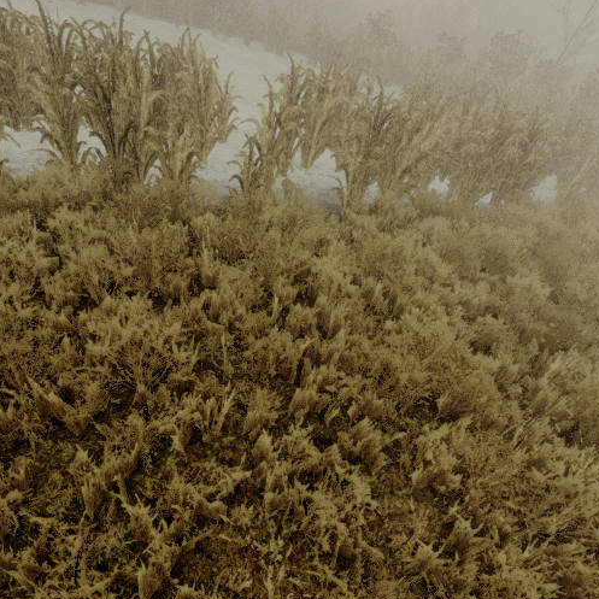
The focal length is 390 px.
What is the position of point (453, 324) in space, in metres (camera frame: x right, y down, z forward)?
(1.87, 0.32, 4.62)

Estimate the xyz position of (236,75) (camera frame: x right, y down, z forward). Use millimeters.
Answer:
(-2263, -8102, 14644)

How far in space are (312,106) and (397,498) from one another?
6919 millimetres

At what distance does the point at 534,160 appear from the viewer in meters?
8.76

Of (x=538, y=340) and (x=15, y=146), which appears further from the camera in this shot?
(x=15, y=146)

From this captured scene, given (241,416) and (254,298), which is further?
(254,298)

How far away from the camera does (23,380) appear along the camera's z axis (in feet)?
9.35

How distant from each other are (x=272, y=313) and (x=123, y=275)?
4.90 feet

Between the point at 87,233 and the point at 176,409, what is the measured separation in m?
2.45

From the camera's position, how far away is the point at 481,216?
728 cm

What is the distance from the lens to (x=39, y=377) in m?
2.88

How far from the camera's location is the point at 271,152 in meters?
6.19

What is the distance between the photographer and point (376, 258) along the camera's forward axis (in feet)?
16.9

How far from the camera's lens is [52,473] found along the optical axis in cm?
261

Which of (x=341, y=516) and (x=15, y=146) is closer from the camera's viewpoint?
(x=341, y=516)

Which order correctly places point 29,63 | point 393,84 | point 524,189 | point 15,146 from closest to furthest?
point 15,146
point 29,63
point 524,189
point 393,84

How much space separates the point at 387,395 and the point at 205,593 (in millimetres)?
2033

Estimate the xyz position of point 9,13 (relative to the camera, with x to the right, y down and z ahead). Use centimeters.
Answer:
(-431, -422, 610)

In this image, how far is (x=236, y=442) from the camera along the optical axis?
121 inches

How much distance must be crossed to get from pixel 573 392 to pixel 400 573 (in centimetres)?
307

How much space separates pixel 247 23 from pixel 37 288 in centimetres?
1928

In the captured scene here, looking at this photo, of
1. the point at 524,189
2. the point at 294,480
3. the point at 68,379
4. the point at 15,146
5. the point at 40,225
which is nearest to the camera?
the point at 294,480
